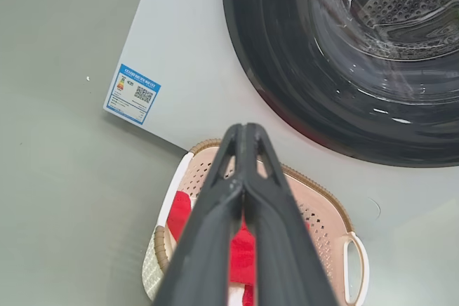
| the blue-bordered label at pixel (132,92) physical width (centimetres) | 7.2 |
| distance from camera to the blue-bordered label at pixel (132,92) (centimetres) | 57.1 |
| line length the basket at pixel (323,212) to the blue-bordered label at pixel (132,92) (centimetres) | 37.0 |
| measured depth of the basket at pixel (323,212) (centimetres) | 56.0 |
